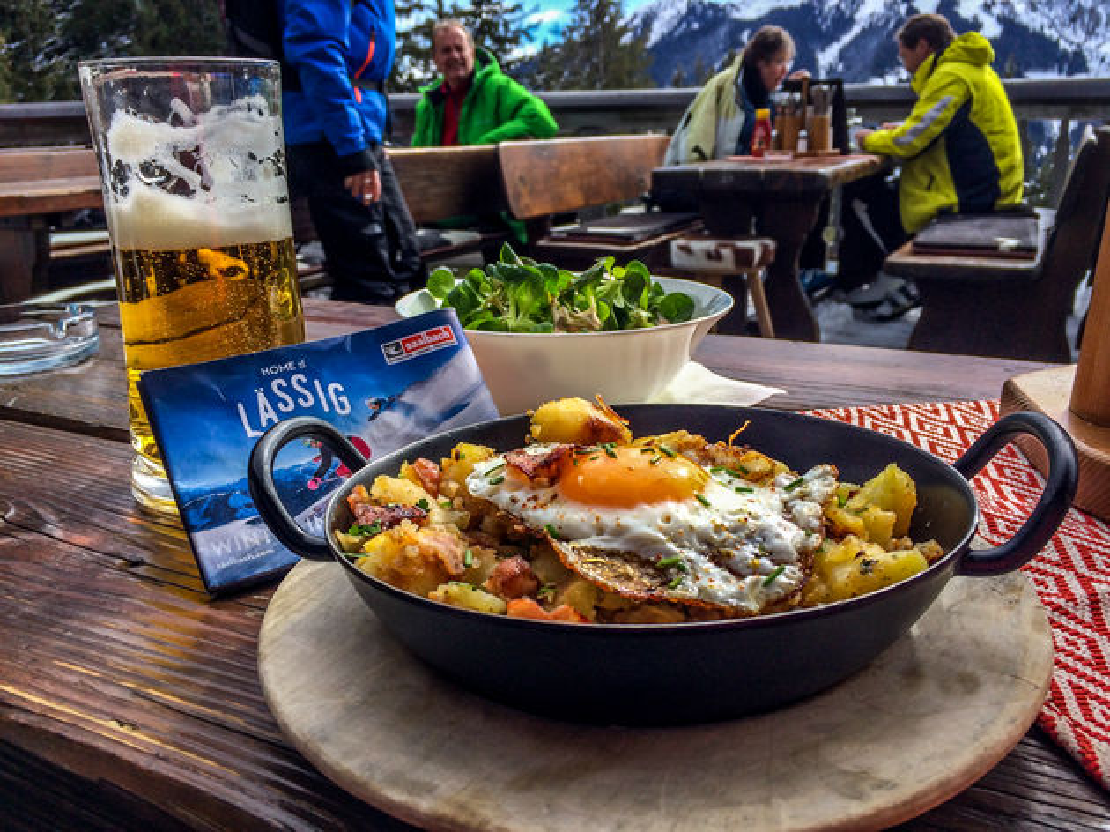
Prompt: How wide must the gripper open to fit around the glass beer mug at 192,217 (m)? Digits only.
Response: 0.083

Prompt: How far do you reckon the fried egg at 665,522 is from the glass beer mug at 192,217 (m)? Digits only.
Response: 0.269

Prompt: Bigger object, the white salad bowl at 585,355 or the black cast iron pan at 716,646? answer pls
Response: black cast iron pan

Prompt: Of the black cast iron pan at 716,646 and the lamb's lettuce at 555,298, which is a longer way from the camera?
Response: lamb's lettuce

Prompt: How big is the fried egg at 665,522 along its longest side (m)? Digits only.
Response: 0.129

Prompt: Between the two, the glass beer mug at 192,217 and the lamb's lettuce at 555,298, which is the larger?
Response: glass beer mug

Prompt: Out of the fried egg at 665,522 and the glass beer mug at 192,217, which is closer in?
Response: fried egg

